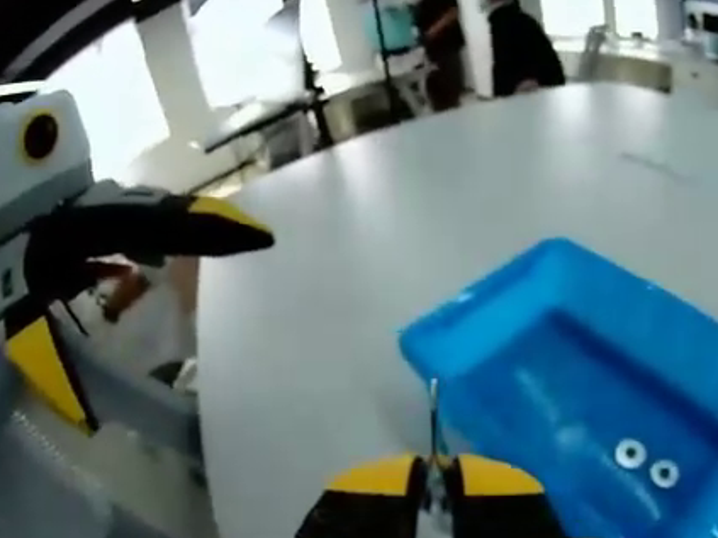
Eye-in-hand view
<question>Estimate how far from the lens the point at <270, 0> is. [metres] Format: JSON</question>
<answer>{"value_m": 3.04}</answer>
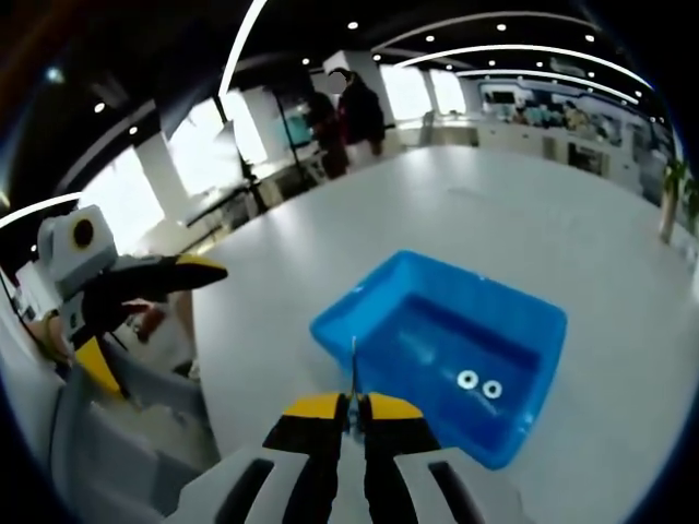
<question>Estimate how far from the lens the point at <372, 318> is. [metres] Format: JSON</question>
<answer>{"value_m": 0.22}</answer>
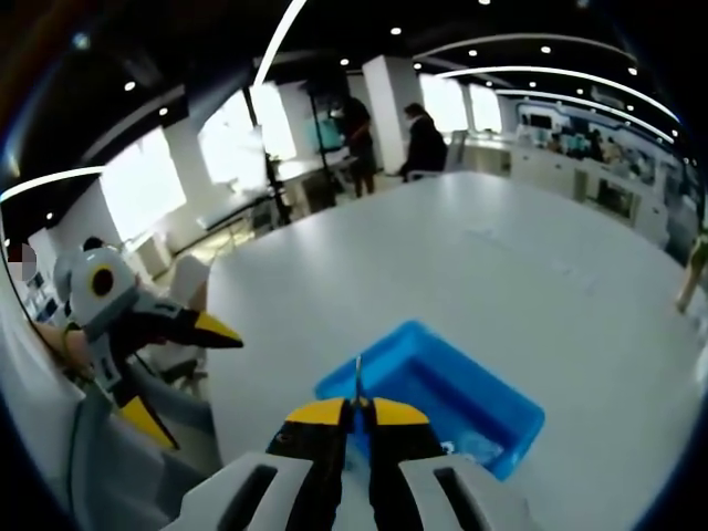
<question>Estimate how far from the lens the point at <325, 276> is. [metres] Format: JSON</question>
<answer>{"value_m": 0.44}</answer>
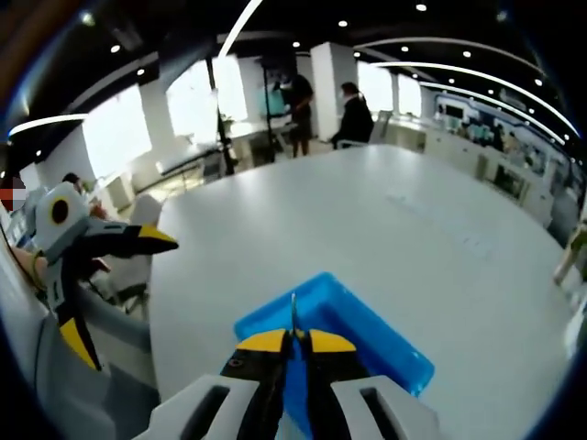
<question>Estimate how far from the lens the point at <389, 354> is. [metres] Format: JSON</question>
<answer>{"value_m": 0.16}</answer>
